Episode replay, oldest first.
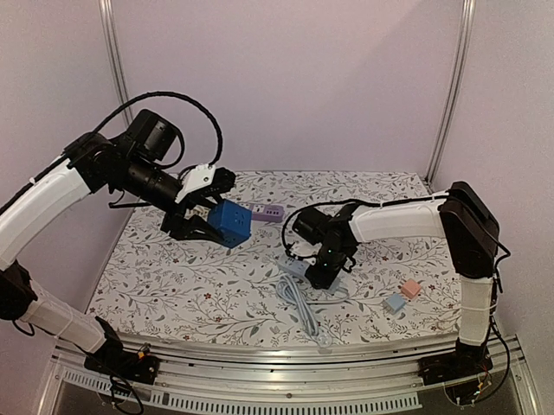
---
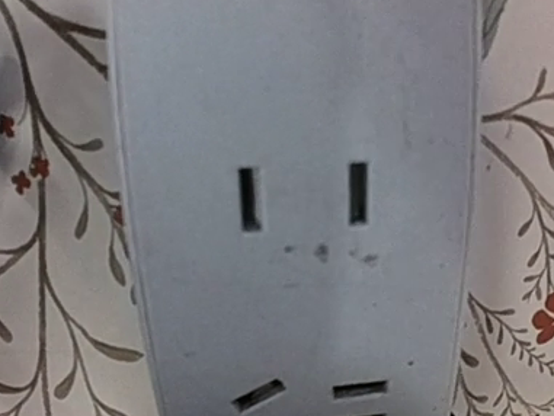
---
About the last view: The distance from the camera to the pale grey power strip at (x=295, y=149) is 5.5cm.
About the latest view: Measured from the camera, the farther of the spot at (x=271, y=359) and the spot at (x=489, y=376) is the spot at (x=489, y=376).
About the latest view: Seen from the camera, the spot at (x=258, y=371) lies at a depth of 6.4cm.
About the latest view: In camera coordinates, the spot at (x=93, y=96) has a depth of 7.9cm.
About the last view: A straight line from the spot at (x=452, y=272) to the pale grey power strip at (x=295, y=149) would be 2.6cm long.
